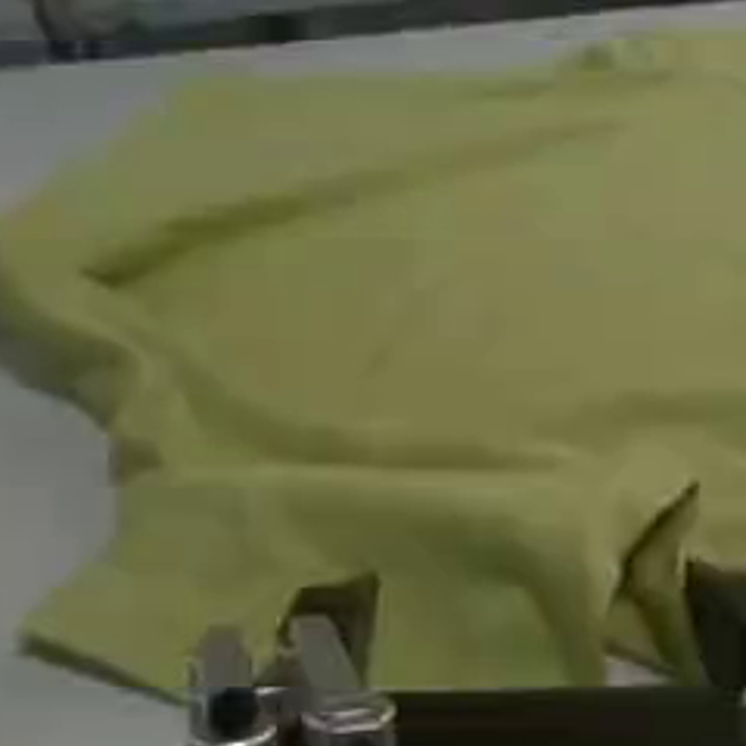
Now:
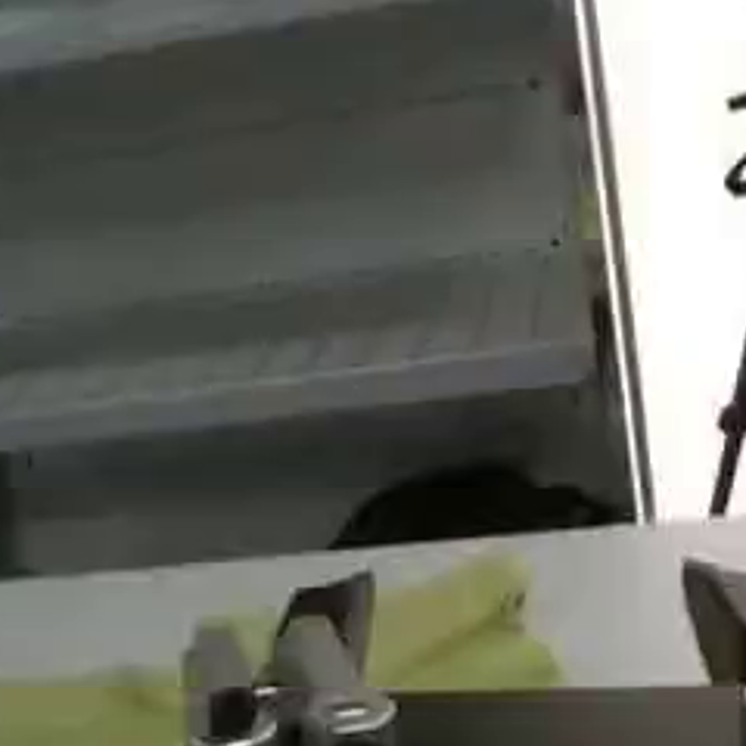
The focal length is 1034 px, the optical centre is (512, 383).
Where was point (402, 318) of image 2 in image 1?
out of view
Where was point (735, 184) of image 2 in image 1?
out of view
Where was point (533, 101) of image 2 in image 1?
out of view
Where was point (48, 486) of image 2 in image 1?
hidden
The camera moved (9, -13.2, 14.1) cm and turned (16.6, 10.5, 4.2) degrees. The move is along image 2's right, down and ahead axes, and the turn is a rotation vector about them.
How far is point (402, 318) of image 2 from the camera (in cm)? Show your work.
Match in image 1: out of view, so can't triangulate
Depth by eye ≈ 114.6 cm
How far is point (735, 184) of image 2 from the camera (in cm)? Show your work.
Match in image 1: out of view, so can't triangulate
Depth by eye ≈ 120.2 cm
